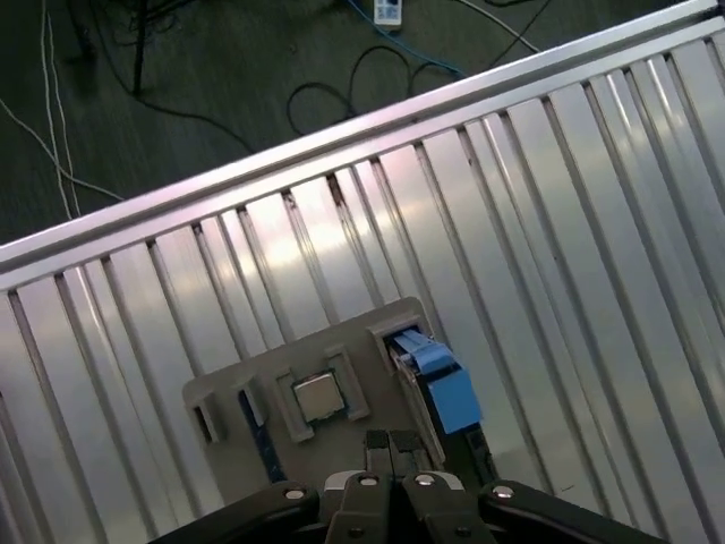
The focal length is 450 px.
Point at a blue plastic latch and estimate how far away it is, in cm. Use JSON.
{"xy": [446, 379], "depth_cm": 21.8}
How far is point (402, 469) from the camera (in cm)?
13.0
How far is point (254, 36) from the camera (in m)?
1.215
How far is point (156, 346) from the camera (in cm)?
37.0
